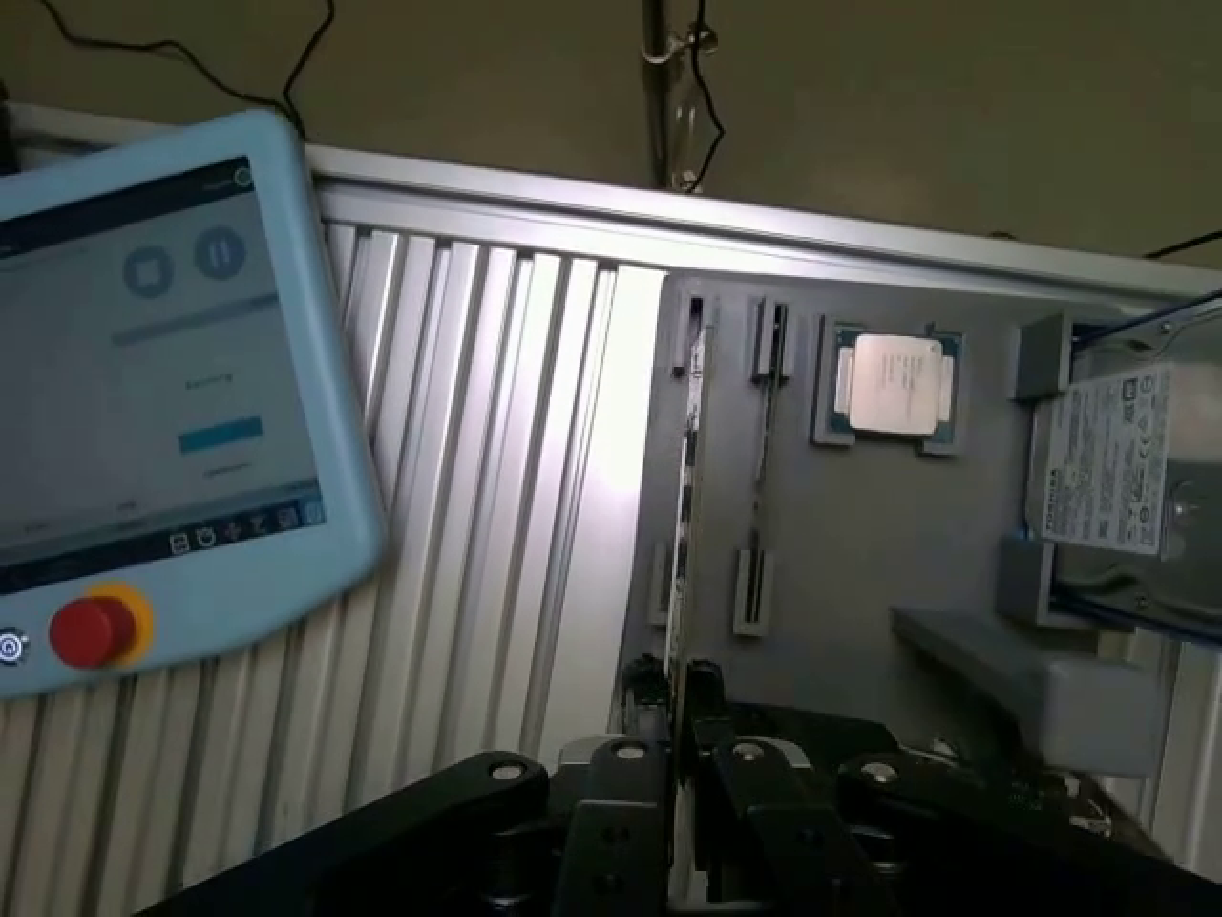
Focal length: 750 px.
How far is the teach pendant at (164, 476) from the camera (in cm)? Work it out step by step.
True size ~ 22.4 cm
Edge pixels: (97, 154), (202, 655)
Size in pixels = sqrt((202 - 97)**2 + (655 - 154)**2) = 512 px
Depth = focal length * true size / size in pixels = 750 * 22.4 / 512 = 32.8 cm
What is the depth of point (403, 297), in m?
0.356
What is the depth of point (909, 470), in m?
0.336
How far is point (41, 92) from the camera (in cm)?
126.1
